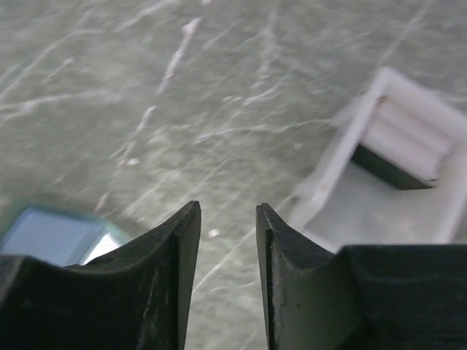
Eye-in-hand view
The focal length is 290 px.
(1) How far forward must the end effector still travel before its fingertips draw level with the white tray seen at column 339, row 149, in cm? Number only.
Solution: 8.6
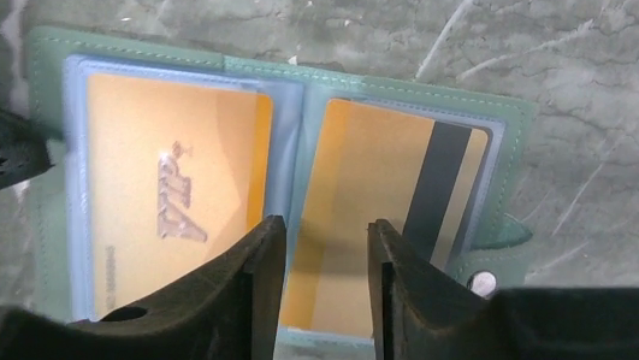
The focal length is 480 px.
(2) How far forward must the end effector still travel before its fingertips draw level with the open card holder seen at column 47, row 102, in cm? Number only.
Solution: 2.9
